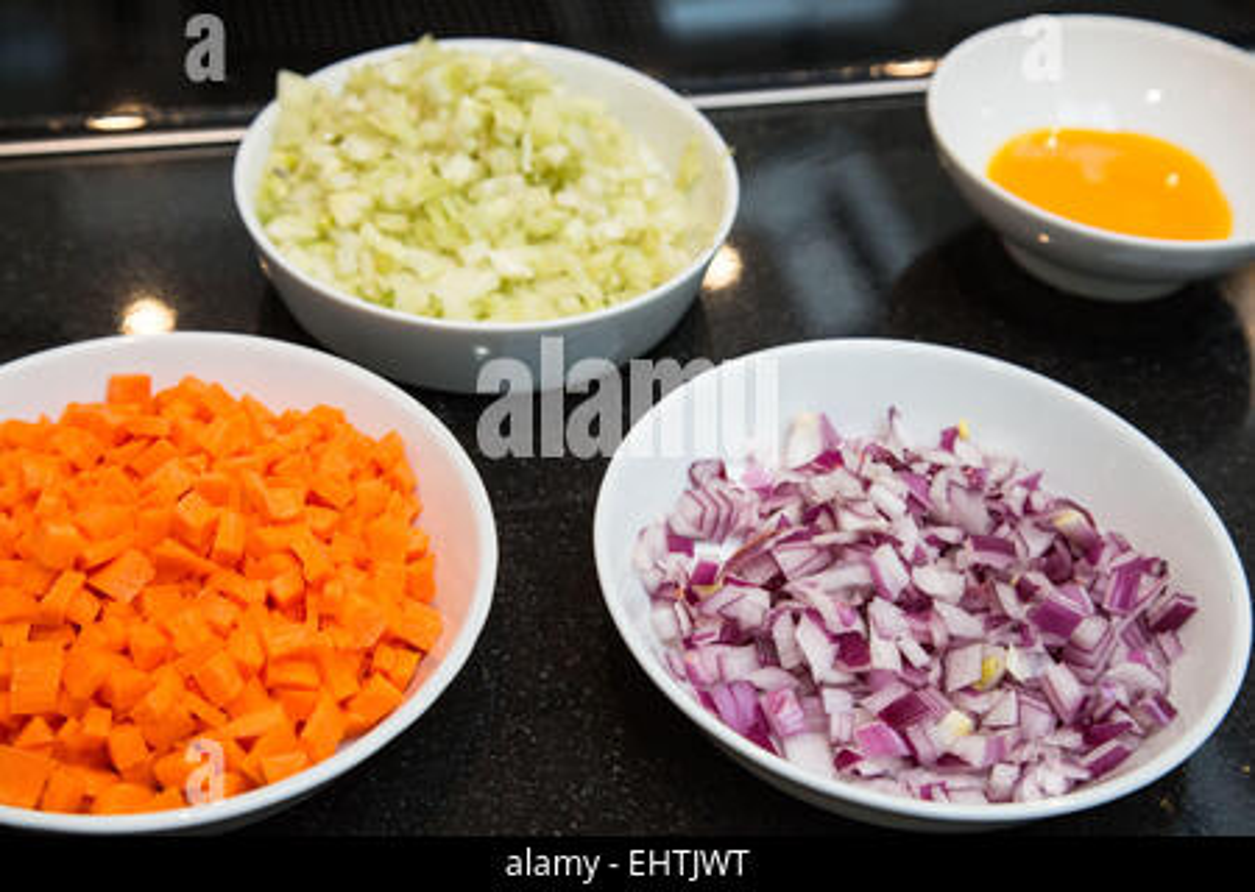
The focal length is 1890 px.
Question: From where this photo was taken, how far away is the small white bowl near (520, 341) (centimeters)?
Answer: 57.2

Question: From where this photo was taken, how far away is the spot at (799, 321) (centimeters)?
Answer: 64.9

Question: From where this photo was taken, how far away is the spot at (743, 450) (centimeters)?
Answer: 57.4

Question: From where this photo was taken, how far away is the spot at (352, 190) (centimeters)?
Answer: 60.7

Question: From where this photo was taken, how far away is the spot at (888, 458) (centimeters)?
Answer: 56.1

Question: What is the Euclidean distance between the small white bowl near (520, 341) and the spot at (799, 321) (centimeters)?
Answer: 12.0

